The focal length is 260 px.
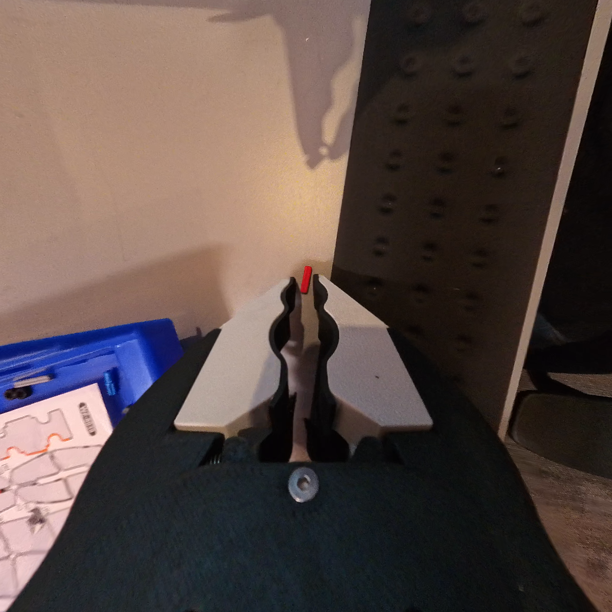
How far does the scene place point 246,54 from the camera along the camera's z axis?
145mm

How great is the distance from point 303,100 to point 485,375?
17.9 centimetres

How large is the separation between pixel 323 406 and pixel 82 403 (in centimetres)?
16.5

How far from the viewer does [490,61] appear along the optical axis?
0.389 ft

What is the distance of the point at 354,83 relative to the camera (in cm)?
14.3

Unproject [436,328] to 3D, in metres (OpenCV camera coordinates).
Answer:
(0.067, 0.011, 0.132)

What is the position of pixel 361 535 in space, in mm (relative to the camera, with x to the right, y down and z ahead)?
(9, 38, 43)

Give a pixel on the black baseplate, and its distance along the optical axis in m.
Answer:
[447, 198], 0.126 m

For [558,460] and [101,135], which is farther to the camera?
[558,460]

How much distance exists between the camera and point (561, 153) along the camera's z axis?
11.9 centimetres

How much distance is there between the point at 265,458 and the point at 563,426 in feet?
1.135

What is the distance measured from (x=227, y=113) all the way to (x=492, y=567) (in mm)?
201

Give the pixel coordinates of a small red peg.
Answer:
(306, 280)

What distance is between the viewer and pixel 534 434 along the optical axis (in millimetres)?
297

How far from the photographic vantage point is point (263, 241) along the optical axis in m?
0.155

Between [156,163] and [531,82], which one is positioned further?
[156,163]

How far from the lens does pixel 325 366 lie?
8.0 centimetres

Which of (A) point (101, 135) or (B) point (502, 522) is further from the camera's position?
(A) point (101, 135)

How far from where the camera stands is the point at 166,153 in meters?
0.153
